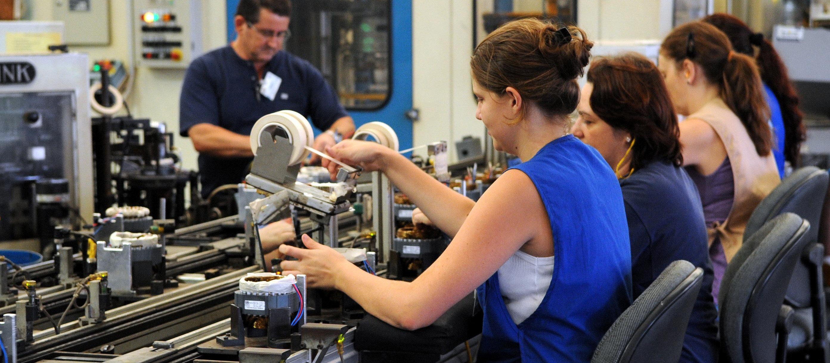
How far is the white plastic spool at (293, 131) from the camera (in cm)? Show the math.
Endpoints: (250, 137), (313, 137)
Physical size ≈ 12.7 cm
Size in pixels = 313 - 250 = 63 px
Focal length ≈ 1880 px
Distance = focal length × physical size / size in pixels = 1880 × 12.7 / 63 = 379.0 cm
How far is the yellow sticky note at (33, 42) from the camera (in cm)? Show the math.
Endpoints: (5, 43), (61, 43)
Physical size ≈ 15.6 cm
Size in pixels = 61 - 5 = 56 px
Distance = focal length × physical size / size in pixels = 1880 × 15.6 / 56 = 523.7 cm
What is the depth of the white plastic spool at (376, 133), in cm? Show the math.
Endpoints: (355, 131), (399, 144)
Physical size ≈ 10.1 cm
Size in pixels = √((399 - 355)² + (144 - 131)²) = 46 px
Distance = focal length × physical size / size in pixels = 1880 × 10.1 / 46 = 412.8 cm
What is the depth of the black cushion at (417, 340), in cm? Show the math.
Endpoints: (354, 345), (483, 318)
Physical size ≈ 24.6 cm
Size in pixels = √((483 - 354)² + (345 - 318)²) = 132 px
Distance = focal length × physical size / size in pixels = 1880 × 24.6 / 132 = 350.4 cm
